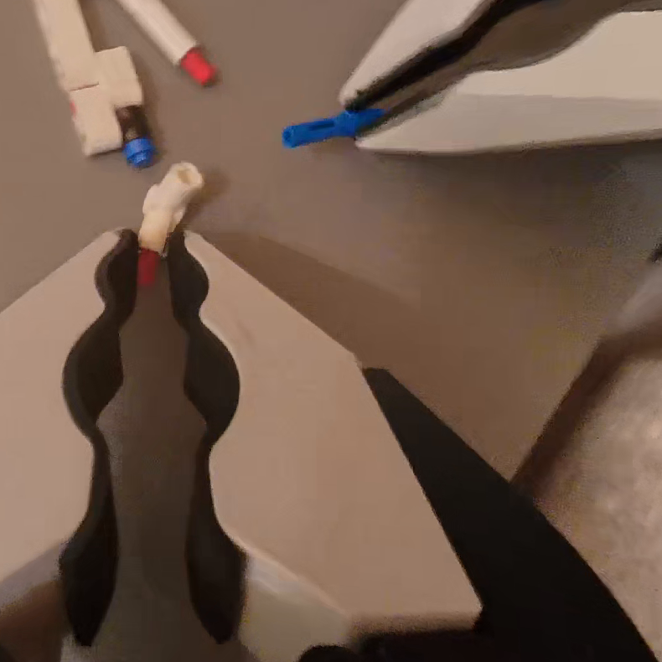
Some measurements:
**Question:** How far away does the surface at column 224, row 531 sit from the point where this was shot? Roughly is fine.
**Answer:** 7 centimetres

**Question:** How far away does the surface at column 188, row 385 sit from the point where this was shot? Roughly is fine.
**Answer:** 12 centimetres

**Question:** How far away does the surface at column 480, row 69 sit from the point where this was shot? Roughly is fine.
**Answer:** 14 centimetres

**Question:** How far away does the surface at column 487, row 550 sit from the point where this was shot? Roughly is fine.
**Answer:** 8 centimetres

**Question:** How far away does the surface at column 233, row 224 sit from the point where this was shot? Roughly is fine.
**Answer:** 16 centimetres

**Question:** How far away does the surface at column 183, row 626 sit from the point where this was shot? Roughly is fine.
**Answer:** 14 centimetres

